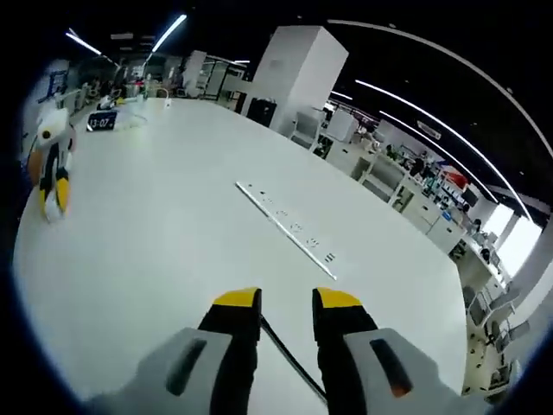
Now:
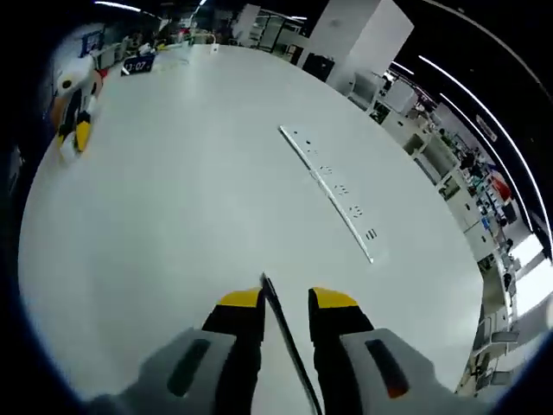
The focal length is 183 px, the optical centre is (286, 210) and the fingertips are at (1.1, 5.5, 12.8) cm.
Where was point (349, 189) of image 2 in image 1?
[303, 226]
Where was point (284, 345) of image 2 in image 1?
[279, 352]
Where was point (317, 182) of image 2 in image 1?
[275, 226]
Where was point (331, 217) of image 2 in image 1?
[290, 251]
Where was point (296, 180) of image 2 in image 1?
[258, 227]
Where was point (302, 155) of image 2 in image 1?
[259, 205]
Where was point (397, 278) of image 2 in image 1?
[363, 287]
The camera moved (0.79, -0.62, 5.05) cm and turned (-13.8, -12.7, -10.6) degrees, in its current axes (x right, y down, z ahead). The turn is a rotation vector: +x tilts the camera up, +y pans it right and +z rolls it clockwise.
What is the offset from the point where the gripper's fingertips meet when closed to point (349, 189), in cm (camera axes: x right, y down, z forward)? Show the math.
Match in image 1: (303, 226)
Lens distortion: small
With the camera's turn undone = (303, 226) rotated by (13.8, 12.7, 10.6) degrees = (346, 188)
Shift in x = 346 - 349 = -3 px, too small to triangulate
Depth ≈ 29.9 cm
Right of the camera ≈ 10.8 cm
Down from the camera ≈ -3.6 cm
From the fingertips = (right, down, depth) - fingertips = (10.8, -3.6, 29.9) - (1.1, 5.5, 12.8) = (9.7, -9.1, 17.1) cm
If I closed now, would that point be between the fingertips? no
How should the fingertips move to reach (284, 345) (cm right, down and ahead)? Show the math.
Match in image 1: (279, 352)
Lens distortion: too large to triangulate
Depth ≈ 13.4 cm
Right of the camera ≈ -0.2 cm
Down from the camera ≈ 12.4 cm
From the fingertips = (right, down, depth) - fingertips = (-0.2, 12.4, 13.4) - (1.1, 5.5, 12.8) = (-1.3, 6.9, 0.6) cm
If I closed now, would that point be between the fingertips? no
